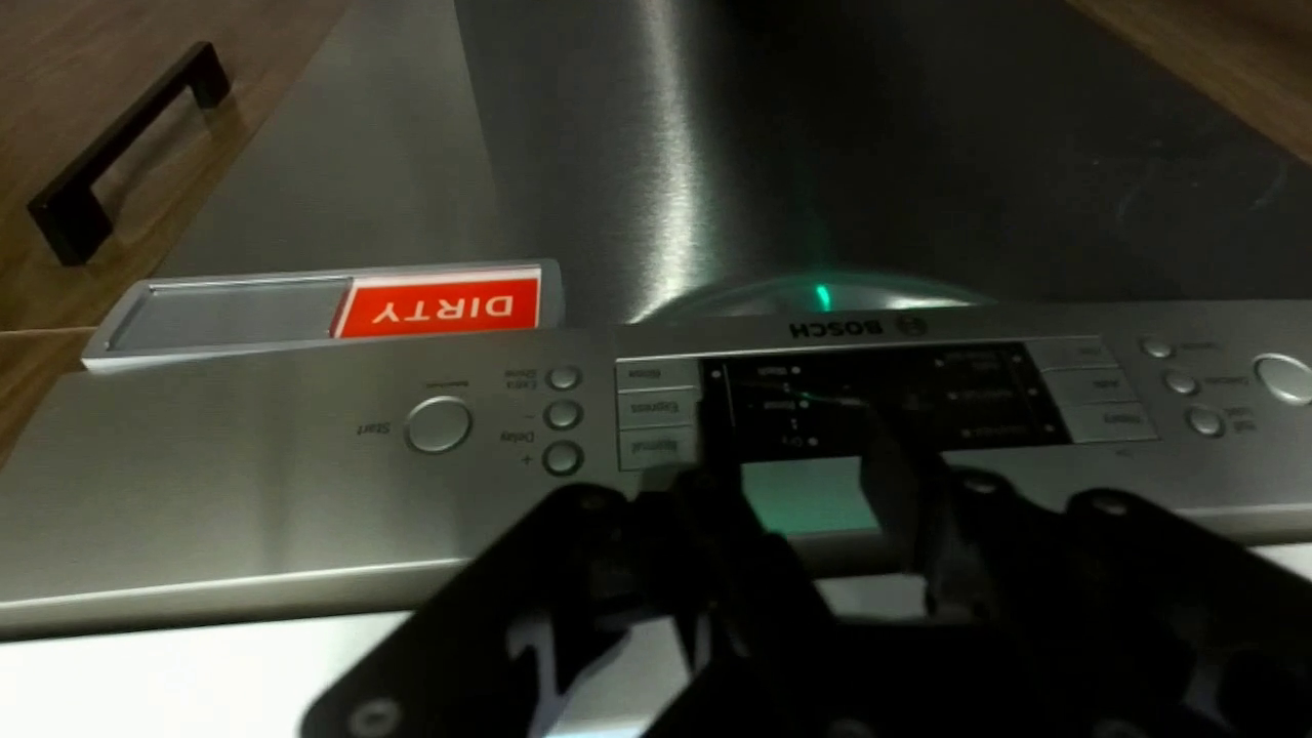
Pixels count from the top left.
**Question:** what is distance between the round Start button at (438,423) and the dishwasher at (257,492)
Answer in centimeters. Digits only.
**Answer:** 5.7

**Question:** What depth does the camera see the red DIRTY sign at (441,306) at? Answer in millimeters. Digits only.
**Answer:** 295

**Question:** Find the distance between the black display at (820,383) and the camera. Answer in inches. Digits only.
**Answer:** 10.1

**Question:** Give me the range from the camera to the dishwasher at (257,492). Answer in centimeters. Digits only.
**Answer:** 23.2

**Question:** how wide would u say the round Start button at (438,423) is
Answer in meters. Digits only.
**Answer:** 0.021

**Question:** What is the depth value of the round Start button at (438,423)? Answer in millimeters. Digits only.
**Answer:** 246

